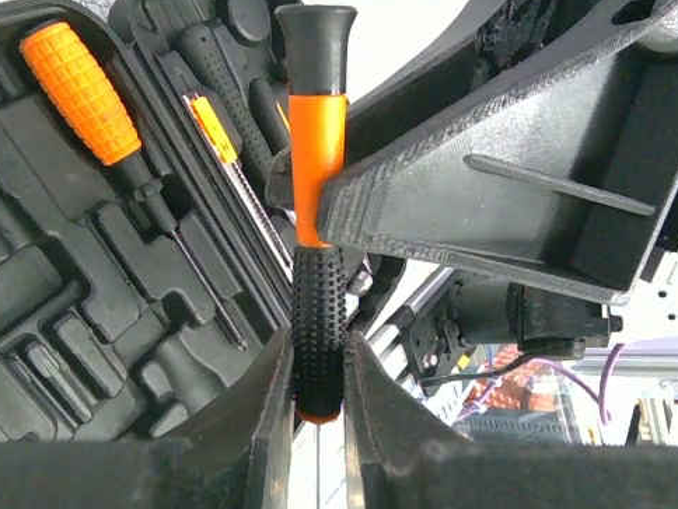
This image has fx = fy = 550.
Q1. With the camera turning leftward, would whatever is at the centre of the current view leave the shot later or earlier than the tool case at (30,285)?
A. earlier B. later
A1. A.

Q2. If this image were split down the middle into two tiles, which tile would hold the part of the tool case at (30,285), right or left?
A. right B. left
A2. B.

